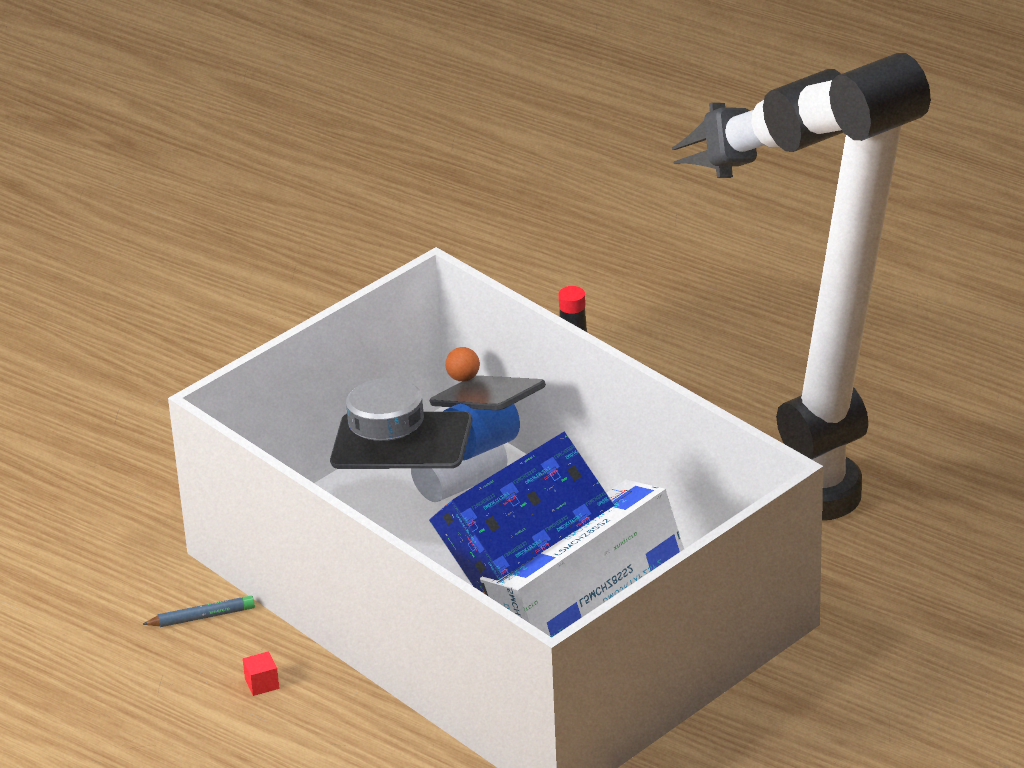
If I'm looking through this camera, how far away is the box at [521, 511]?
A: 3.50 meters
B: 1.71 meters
A
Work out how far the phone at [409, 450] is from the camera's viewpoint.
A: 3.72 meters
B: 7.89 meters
A
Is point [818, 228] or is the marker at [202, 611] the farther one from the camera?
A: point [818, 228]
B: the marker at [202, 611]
A
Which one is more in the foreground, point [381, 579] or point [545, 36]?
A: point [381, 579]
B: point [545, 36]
A
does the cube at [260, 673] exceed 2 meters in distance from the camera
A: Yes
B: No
A
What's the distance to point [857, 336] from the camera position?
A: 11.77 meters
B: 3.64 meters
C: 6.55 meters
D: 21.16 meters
B
